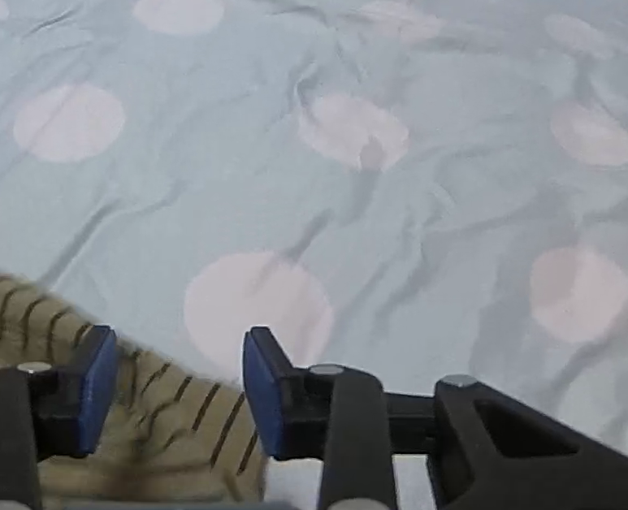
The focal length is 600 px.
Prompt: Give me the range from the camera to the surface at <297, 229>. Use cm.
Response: around 32.3 centimetres

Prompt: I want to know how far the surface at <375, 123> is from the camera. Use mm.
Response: around 382 millimetres

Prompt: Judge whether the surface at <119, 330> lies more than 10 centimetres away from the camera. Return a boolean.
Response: true

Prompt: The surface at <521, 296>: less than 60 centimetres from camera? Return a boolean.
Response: true

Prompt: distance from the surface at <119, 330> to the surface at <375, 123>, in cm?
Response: around 20.8 centimetres

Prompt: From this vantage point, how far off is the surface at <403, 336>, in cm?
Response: around 29.2 centimetres

